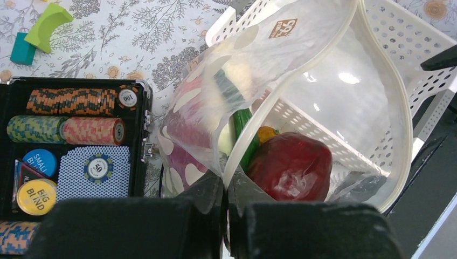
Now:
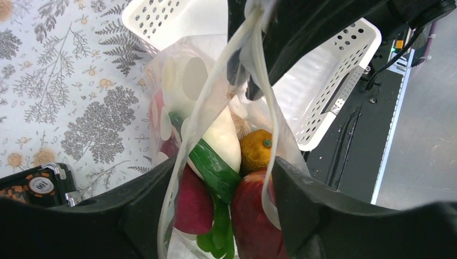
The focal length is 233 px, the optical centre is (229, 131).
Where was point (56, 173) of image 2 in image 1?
[144, 90]
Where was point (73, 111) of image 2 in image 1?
[171, 49]
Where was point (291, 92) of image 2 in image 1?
[374, 99]
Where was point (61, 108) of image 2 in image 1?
[162, 42]
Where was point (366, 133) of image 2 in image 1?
[441, 166]
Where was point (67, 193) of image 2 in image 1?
[147, 111]
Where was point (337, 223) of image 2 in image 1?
on the gripper
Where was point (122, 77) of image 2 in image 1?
hidden
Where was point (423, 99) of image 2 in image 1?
out of view
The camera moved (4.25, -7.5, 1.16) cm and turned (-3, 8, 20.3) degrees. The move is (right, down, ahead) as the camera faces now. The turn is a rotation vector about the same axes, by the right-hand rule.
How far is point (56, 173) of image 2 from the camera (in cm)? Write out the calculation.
Same point in image 1: (144, 90)
Lens distortion: small
Without the rotation = (144, 90) rotated by (3, -8, -20.3) degrees = (93, 115)
Shift in y = 115 - 173 = -58 px
Pixels from centre = 115 - 131 = -16 px
Depth = (focal length * move down - pixels from centre * move ahead) / shift = (233 * (-7.5) - (-16) * 1.16) / (-58) = (-1747.5 - (-18.56)) / (-58) = -1728.94 / (-58) = 29.8 cm
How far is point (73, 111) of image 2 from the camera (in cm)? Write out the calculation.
Same point in image 1: (171, 49)
Lens distortion: small
Without the rotation = (171, 49) rotated by (3, -8, -20.3) degrees = (105, 64)
Shift in y = 64 - 111 = -47 px
Pixels from centre = 64 - 131 = -67 px
Depth = (focal length * move down - pixels from centre * move ahead) / shift = (233 * (-7.5) - (-67) * 1.16) / (-47) = (-1747.5 - (-77.72)) / (-47) = -1669.78 / (-47) = 35.5 cm
